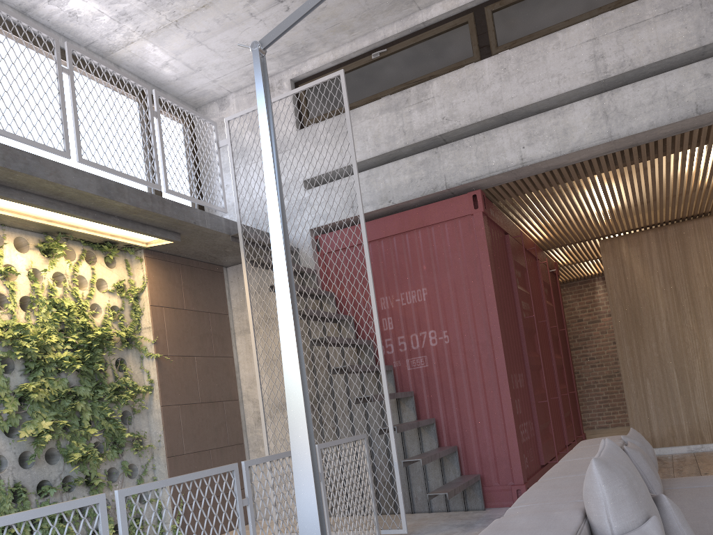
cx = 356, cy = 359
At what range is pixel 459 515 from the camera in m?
5.74

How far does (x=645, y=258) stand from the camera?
28.8ft

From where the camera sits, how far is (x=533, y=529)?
1897 millimetres

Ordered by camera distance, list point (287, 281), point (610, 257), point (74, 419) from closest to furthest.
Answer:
point (287, 281) → point (74, 419) → point (610, 257)

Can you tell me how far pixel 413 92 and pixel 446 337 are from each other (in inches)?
99.1

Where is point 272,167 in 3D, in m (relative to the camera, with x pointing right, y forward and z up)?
(-0.33, 2.37, 0.75)

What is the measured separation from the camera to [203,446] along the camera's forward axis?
253 inches

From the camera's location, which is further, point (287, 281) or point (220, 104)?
point (220, 104)

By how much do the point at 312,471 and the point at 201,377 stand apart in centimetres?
453

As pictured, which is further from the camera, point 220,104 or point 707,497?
point 220,104

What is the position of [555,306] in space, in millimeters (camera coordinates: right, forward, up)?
(3170, 9702, 848)

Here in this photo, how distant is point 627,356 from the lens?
29.1 ft

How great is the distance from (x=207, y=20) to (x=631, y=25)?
12.8ft

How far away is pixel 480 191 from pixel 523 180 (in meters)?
0.49

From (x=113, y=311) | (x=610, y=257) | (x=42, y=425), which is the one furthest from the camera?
(x=610, y=257)

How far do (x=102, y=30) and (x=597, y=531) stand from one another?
6.26 meters

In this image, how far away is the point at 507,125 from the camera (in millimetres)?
5776

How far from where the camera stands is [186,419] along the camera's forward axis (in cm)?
625

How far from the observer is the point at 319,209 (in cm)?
670

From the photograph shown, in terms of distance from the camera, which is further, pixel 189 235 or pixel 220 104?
pixel 220 104

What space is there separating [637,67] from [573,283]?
26.5ft

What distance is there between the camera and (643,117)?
17.2ft

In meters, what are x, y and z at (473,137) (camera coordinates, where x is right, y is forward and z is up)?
(1.14, 5.92, 2.15)
